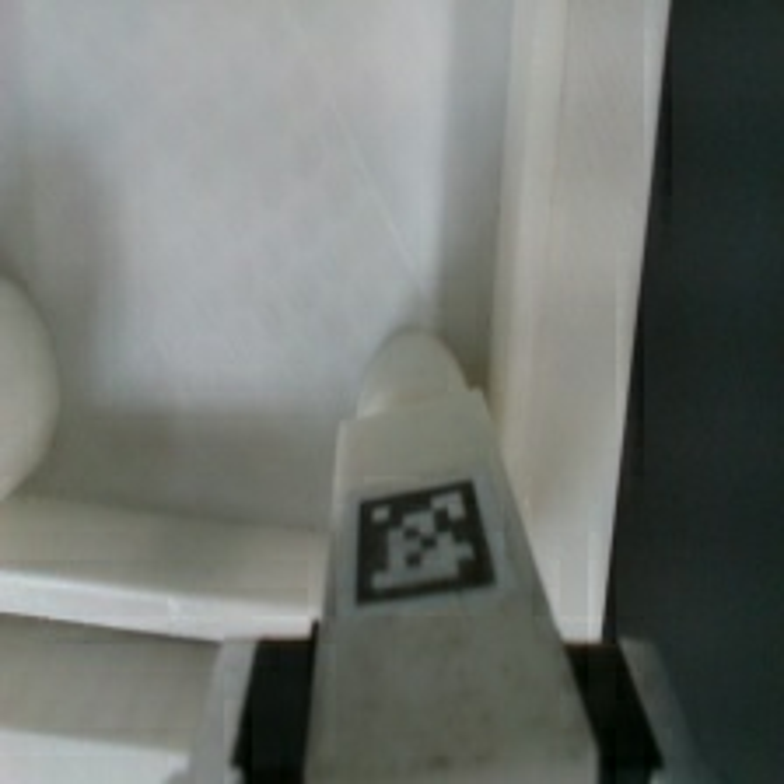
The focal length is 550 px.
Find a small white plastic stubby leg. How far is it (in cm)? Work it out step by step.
Position in the image: (411, 365)
Opposite edges: (367, 380), (451, 356)
Apparent size = √((451 − 367)² + (380 − 356)²) = 87 px
Physical size ≈ 2.2 cm
Depth = focal length × physical size / apparent size = 550 × 2.2 / 87 = 13.9 cm
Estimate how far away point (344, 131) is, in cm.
14.2
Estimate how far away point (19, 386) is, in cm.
13.7
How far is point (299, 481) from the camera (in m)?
0.155
